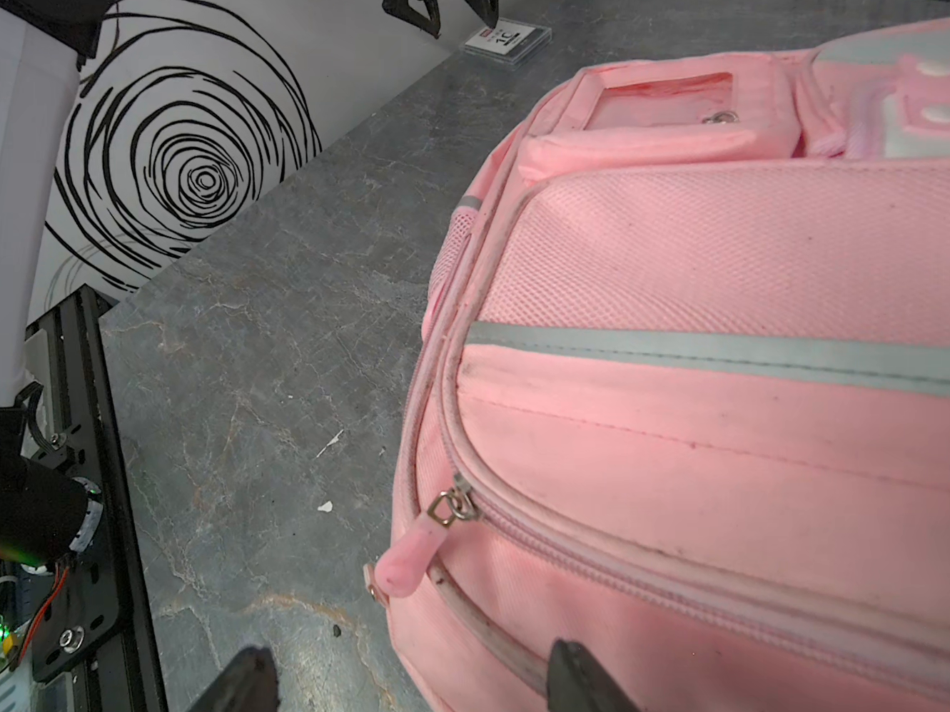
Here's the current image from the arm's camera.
How much approach distance remains between the fingertips and the bag at pixel (x=754, y=465)? No need to be exact. Write numbers in words. three centimetres
gripper to the bag at pixel (x=754, y=465): go left or go right? right
